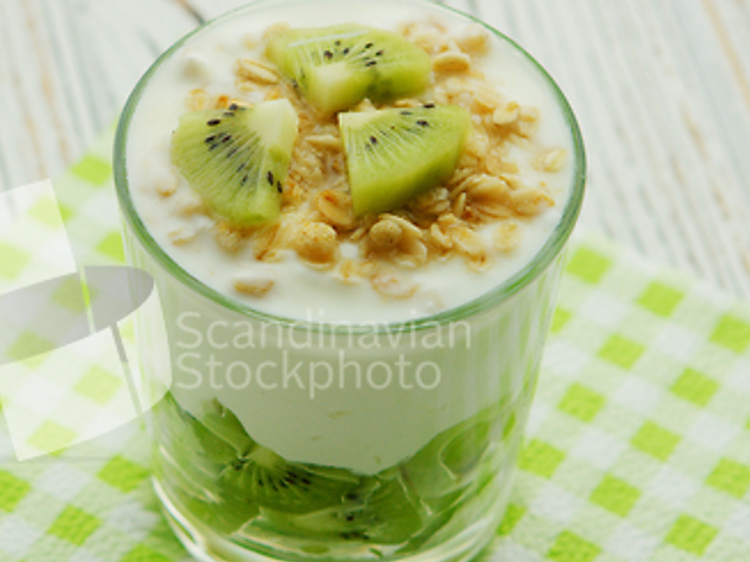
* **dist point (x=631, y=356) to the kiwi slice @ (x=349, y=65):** 11.4 cm.
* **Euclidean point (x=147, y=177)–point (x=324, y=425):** 5.2 cm.
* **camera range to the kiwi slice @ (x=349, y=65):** 33.7 cm.
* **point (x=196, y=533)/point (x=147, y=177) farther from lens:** Point (x=196, y=533).
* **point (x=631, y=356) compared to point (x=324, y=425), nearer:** Point (x=324, y=425).
